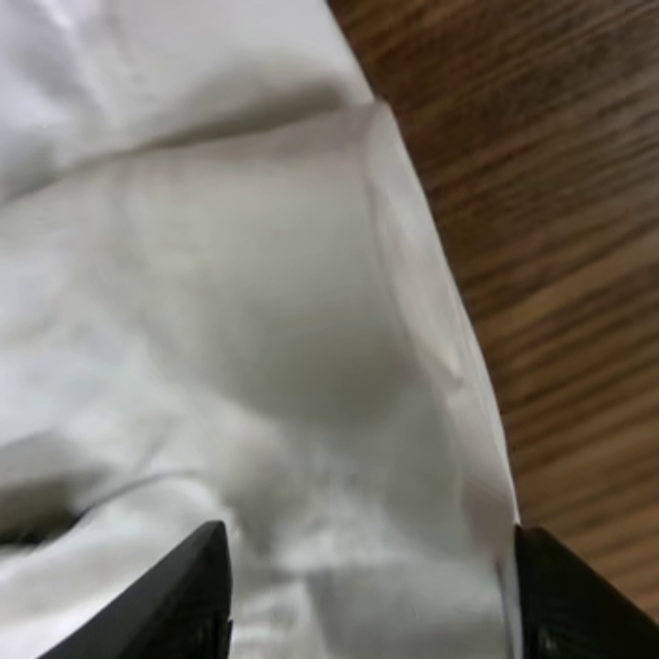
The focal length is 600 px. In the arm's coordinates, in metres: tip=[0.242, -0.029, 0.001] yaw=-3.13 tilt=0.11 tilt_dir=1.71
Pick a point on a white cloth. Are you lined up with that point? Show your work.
White cloth: at (189, 317)
Spot straight below the gripper: (381, 518)
Gap right in the image ~ -0.027 m
Gap up in the image ~ 0.038 m
Image right, in the arm's axes = (cos(yaw), sin(yaw)) = (cos(-3.13), sin(-3.13)) = (-1.000, -0.012)
Image up, in the arm's axes = (-sin(yaw), cos(yaw)) = (0.012, -1.000)
Move = gap right * image right + gap up * image up = -0.027 * (-1.000, -0.012) + 0.038 * (0.012, -1.000) = (0.027, -0.038) m
Target = tip + move = (0.242, -0.029) + (0.027, -0.038) = (0.269, -0.067) m
Distance to move = sqrt(0.027**2 + (-0.038)**2) = 0.047 m
Lined up (within 0.02 m)? 0.047 >= 0.02, so no
